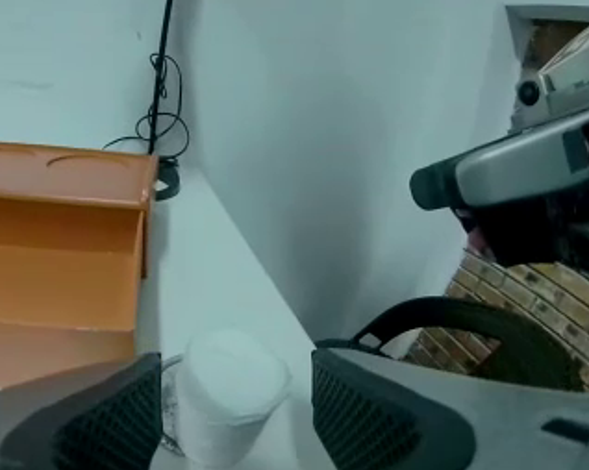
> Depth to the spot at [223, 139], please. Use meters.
It's about 0.571 m away.
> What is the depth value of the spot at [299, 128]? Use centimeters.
Roughly 64.5 cm from the viewpoint.
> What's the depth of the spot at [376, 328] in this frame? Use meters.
Roughly 0.774 m.
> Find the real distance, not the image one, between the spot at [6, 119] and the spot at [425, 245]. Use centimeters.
Somewhere around 116.2 cm.
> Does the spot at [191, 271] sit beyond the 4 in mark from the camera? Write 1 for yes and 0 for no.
1
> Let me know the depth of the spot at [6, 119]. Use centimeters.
Roughly 33.4 cm.
